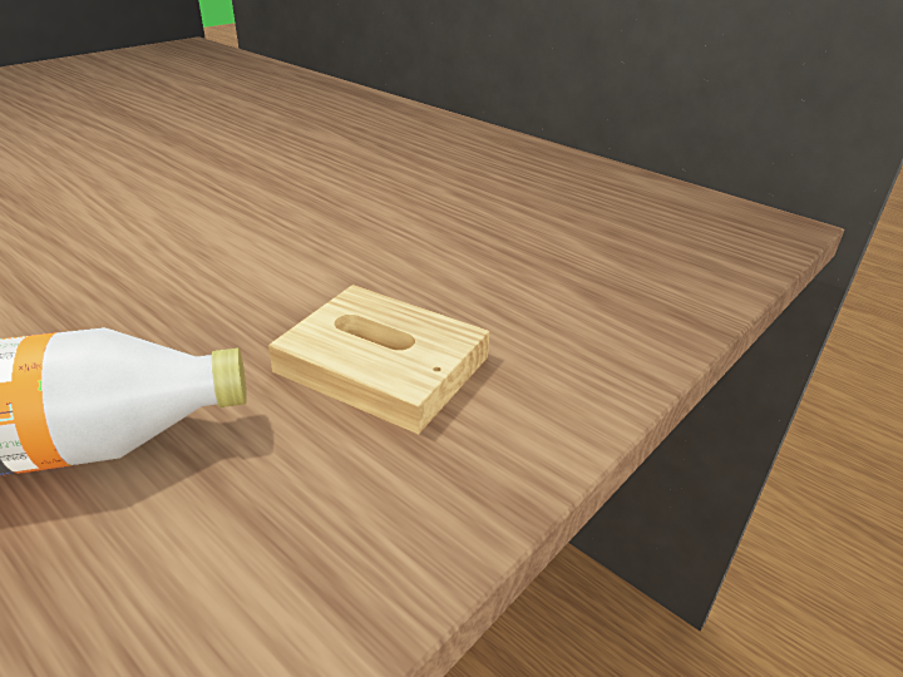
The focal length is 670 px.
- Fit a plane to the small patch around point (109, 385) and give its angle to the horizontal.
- Approximately 51 degrees
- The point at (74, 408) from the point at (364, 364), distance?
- Approximately 147 millimeters
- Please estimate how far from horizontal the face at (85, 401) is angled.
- Approximately 57 degrees
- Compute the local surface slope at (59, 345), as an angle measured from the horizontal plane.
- Approximately 1 degree
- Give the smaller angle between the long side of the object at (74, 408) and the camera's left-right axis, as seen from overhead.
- Approximately 14 degrees
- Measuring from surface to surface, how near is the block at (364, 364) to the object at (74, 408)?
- Approximately 32 millimeters
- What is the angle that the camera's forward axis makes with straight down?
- Approximately 55 degrees
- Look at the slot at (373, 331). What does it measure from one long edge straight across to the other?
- Approximately 19 millimeters
